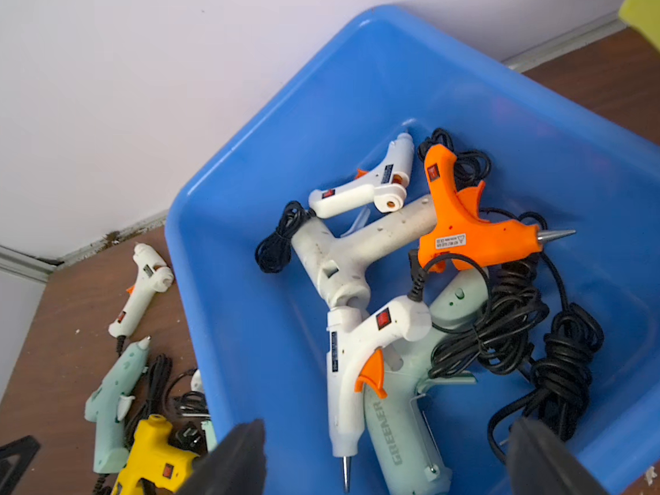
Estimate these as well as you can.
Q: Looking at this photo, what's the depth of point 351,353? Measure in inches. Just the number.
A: 11.1
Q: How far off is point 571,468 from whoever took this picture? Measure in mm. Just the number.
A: 67
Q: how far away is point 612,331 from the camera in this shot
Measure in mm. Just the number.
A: 267
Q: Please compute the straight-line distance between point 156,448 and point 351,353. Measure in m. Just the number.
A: 0.286
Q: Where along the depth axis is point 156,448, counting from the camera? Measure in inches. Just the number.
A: 17.5
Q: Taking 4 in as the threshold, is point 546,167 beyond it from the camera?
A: Yes
